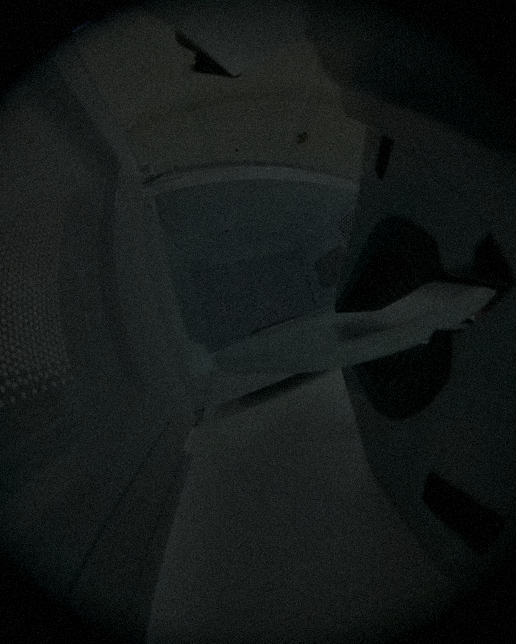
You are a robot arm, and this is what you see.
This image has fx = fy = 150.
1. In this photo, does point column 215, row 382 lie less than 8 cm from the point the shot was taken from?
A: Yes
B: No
B
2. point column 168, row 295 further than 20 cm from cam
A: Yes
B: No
B
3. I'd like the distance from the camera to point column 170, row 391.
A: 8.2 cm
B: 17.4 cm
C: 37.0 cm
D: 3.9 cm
A
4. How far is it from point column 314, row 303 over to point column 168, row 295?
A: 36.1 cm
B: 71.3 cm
A
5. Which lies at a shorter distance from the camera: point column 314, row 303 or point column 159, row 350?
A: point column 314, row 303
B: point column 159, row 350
B
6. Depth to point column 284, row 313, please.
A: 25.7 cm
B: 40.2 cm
B
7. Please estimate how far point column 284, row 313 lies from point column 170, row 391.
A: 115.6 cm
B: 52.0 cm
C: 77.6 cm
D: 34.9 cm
D
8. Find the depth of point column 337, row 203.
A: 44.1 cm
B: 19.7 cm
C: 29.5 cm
B
